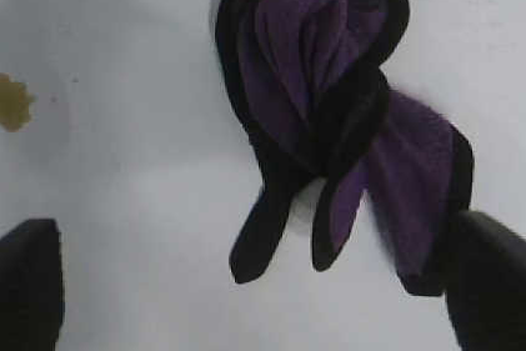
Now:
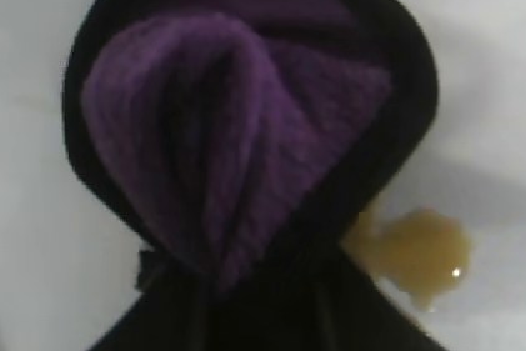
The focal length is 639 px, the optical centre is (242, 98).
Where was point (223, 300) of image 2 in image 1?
on the gripper
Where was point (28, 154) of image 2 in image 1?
out of view
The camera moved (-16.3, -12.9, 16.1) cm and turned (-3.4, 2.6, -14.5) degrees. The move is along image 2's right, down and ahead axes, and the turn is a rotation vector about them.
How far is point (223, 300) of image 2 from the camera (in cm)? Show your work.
Match in image 1: it moves with the camera, so can't triangulate
Estimated depth ≈ 9.5 cm
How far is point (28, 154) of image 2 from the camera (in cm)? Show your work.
Match in image 1: out of view, so can't triangulate
Estimated depth ≈ 15.2 cm
